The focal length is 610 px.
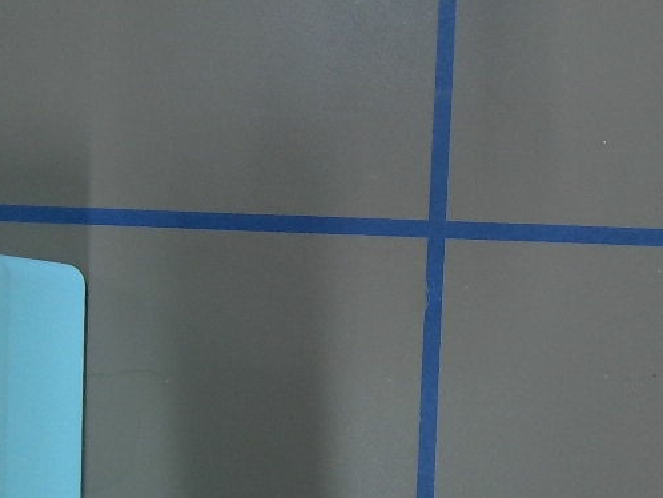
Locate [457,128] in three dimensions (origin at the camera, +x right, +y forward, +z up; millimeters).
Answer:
(74, 360, 71)

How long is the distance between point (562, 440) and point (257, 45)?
294mm

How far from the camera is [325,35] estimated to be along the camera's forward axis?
36.6cm

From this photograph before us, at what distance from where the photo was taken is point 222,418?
36.9 centimetres

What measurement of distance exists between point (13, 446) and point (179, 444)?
0.103 m

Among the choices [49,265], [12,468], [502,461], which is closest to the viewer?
[12,468]

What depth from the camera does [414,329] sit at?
36.1 cm

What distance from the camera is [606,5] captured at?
355mm

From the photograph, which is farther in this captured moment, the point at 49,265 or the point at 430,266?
the point at 430,266

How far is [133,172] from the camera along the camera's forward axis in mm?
373

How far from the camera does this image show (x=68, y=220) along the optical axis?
0.376 m

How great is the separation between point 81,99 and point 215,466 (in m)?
0.235

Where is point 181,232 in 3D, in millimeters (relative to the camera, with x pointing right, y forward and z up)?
(-90, 371, 10)

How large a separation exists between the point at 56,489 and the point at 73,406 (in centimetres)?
4.5

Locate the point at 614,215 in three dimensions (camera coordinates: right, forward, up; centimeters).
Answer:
(16.5, 35.4, 2.0)

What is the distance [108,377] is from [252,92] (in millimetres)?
192

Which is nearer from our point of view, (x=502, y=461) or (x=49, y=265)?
(x=49, y=265)

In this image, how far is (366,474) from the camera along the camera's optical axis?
363mm

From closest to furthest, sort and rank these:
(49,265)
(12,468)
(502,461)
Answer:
(12,468) → (49,265) → (502,461)

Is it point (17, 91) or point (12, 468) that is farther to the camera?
point (17, 91)

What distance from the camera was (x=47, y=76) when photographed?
1.238 ft

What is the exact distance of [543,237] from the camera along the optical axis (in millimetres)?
357

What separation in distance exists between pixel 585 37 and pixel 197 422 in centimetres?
32.3
